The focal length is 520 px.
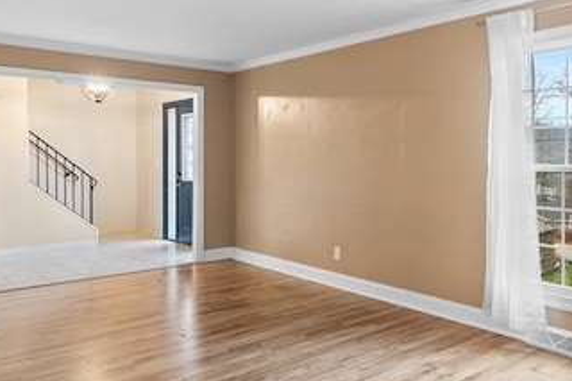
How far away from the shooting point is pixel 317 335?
4.14 metres

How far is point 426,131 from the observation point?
15.0 feet

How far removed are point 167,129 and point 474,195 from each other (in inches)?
246

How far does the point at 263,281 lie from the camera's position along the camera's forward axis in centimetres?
599

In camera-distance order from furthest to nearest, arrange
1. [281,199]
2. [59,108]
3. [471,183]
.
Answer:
[59,108], [281,199], [471,183]

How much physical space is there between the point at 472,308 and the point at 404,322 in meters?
0.58

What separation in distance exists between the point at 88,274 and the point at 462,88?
15.7ft

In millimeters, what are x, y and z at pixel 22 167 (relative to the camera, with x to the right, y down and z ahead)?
(-3931, -379, 8510)

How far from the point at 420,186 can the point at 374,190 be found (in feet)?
2.01

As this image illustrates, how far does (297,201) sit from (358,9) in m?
2.51

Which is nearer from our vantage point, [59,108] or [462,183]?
[462,183]

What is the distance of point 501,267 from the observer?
386 cm

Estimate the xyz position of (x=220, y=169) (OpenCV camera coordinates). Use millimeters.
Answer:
(-845, -308, 7293)

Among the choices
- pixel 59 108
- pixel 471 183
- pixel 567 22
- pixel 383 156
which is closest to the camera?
pixel 567 22

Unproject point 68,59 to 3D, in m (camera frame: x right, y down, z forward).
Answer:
(-2.36, -1.46, 6.10)

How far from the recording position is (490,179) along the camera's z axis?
392cm

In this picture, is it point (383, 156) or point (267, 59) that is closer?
point (383, 156)

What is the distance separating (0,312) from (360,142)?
3.64m

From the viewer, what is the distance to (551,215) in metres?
3.75

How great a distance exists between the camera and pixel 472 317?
422 centimetres

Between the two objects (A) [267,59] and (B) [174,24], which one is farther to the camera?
(A) [267,59]

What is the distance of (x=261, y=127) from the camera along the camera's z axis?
22.3 ft

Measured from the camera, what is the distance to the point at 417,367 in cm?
344
